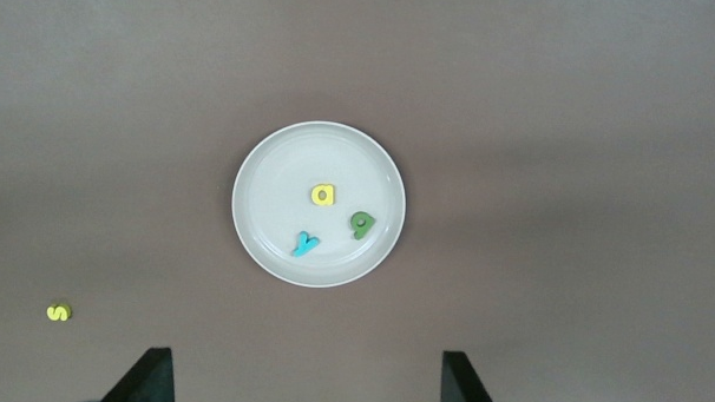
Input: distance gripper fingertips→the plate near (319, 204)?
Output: 37.9 cm
